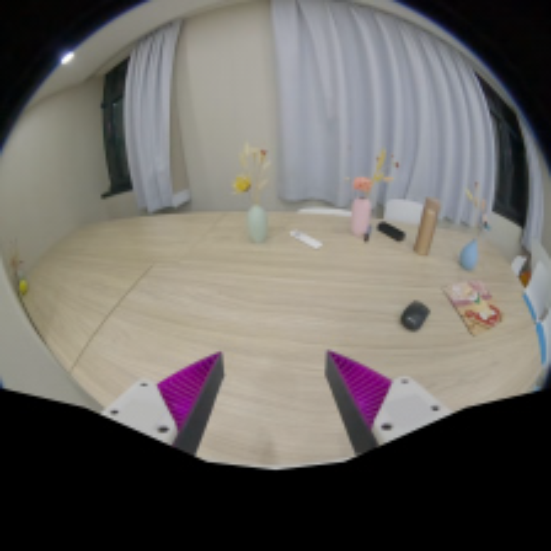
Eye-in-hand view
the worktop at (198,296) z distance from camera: 55cm
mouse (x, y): (414,316)
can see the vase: yes
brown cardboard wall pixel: not in frame
